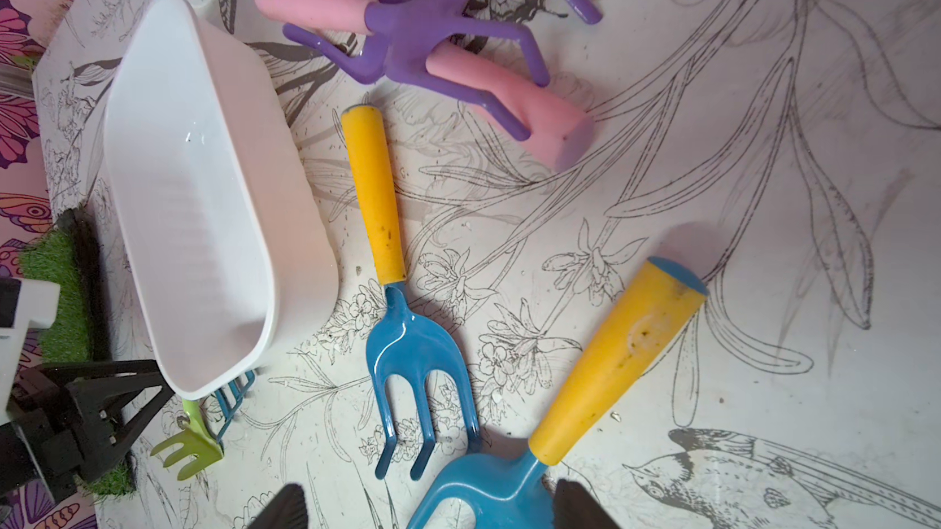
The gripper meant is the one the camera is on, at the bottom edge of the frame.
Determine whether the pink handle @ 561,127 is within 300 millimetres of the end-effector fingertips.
Yes

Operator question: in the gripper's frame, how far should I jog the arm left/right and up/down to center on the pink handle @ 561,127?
Right 55 millimetres / up 73 millimetres

